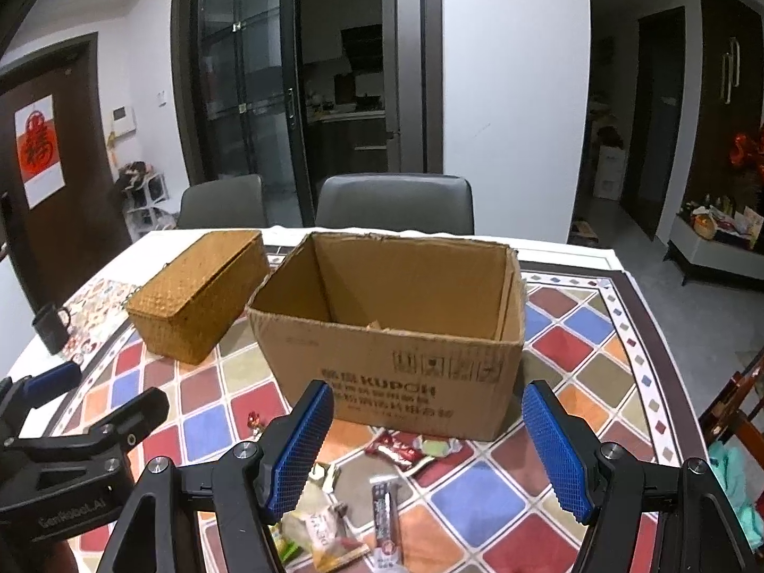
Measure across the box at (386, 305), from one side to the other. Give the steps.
Physical span ~ 19.8 cm
Edges: (374, 425), (394, 236)
Apparent span = sqrt((394 - 374)**2 + (425 - 236)**2) = 190 px
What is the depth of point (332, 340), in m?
0.243
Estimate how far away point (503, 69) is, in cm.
103.3
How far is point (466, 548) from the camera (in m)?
0.218
